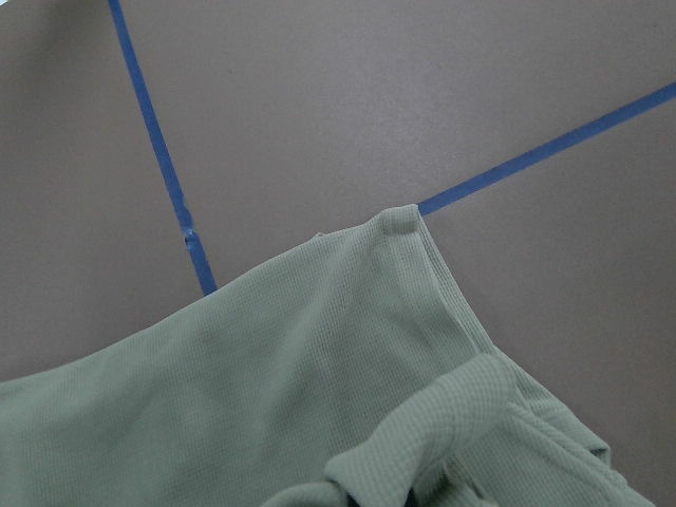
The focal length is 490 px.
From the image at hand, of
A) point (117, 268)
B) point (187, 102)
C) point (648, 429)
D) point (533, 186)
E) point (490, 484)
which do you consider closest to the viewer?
point (490, 484)

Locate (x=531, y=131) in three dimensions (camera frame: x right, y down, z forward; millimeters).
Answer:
(130, -82, 331)

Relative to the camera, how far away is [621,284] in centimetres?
28.2

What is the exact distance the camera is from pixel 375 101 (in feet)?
1.190

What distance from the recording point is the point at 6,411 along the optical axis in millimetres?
306

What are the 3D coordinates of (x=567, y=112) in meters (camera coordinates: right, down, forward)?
(0.156, -0.095, 0.333)

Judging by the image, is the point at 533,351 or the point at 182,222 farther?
the point at 182,222

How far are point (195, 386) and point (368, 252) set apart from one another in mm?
133

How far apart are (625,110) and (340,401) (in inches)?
10.51

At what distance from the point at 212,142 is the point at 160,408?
0.196 metres

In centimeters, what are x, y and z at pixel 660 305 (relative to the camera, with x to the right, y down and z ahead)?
(18.1, 3.0, 27.4)

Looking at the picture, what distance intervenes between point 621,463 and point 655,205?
0.153m

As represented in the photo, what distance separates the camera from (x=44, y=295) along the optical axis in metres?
0.345

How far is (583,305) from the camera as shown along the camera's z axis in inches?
11.07

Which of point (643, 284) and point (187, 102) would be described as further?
point (187, 102)

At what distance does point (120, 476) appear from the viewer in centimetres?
28.2

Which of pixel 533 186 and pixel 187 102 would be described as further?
pixel 187 102

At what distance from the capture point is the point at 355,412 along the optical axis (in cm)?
27.6

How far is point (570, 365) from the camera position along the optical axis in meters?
0.270

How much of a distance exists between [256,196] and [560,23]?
26.0cm

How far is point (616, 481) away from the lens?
187 millimetres

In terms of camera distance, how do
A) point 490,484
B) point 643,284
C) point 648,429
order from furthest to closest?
point 643,284 → point 648,429 → point 490,484

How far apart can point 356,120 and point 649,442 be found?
266mm
